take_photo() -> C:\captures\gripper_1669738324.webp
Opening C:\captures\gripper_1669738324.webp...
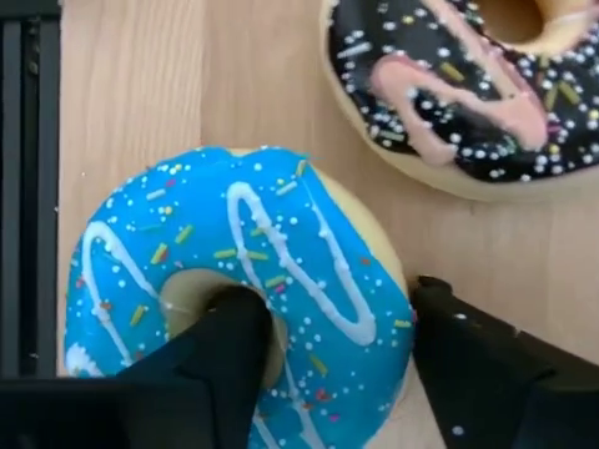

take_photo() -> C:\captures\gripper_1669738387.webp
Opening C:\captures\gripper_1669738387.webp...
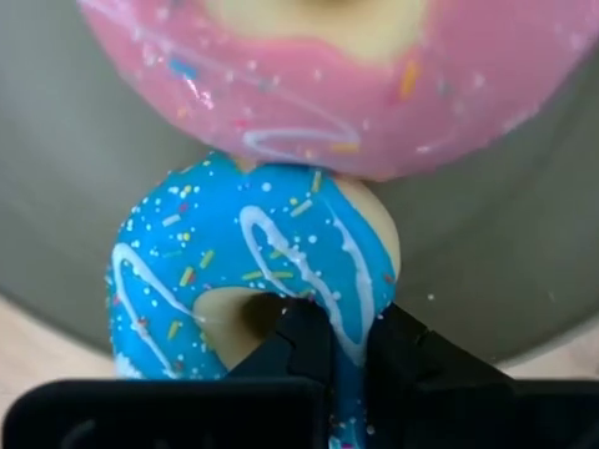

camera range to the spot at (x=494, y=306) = 4.3 inches
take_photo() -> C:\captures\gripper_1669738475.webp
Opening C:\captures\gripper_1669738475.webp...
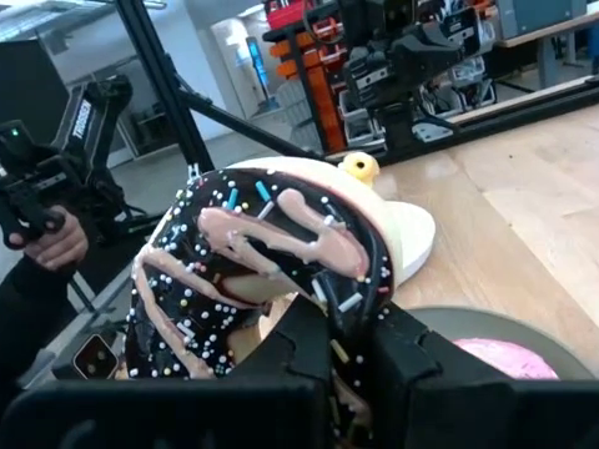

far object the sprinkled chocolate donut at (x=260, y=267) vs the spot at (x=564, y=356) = the spot at (x=564, y=356)
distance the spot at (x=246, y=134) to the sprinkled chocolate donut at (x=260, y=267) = 25.1 inches
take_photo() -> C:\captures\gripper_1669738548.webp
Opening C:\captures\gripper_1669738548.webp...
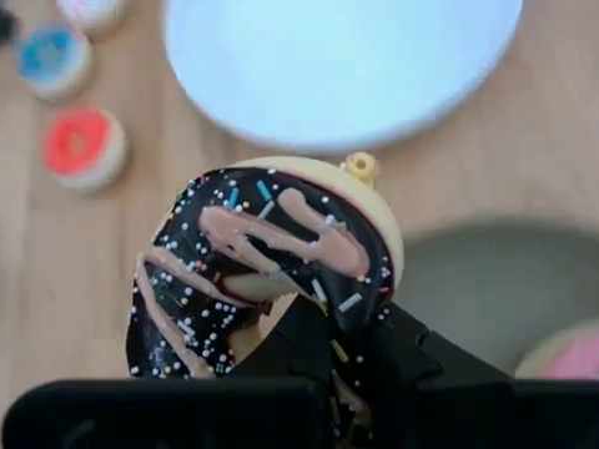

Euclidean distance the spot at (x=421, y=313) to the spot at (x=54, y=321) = 7.6 inches
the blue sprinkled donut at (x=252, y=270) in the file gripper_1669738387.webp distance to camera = 3.3 inches
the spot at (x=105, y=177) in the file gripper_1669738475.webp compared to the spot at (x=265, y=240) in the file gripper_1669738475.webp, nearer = the spot at (x=265, y=240) in the file gripper_1669738475.webp
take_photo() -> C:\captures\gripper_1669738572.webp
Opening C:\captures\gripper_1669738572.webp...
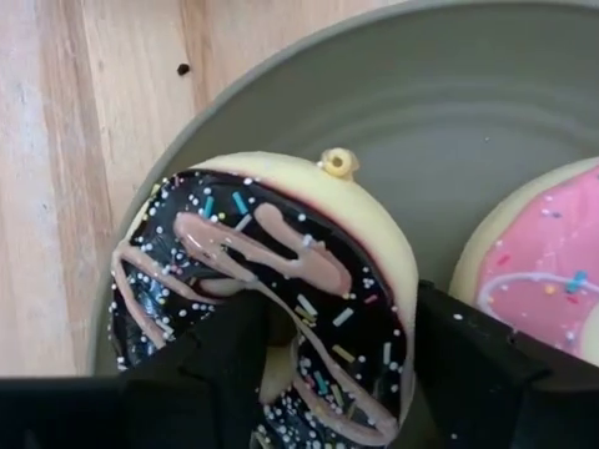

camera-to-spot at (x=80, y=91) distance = 5.8 inches
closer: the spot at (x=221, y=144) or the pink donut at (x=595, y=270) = the pink donut at (x=595, y=270)
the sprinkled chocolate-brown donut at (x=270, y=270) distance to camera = 3.2 inches
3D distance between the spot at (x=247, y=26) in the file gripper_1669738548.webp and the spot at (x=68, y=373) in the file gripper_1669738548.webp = 8.5 inches
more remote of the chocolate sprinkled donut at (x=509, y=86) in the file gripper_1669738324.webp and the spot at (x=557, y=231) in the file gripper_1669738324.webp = the spot at (x=557, y=231) in the file gripper_1669738324.webp
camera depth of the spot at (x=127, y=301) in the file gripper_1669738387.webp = 3.7 inches
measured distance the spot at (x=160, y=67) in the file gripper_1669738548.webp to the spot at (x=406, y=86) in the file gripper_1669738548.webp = 5.9 inches
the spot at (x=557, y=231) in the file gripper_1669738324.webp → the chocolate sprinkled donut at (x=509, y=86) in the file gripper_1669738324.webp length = 1.8 inches
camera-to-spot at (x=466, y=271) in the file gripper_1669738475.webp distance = 14.4 inches
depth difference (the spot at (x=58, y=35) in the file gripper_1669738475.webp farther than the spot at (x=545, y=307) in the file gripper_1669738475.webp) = 147.2 inches
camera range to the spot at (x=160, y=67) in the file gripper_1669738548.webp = 9.8 inches
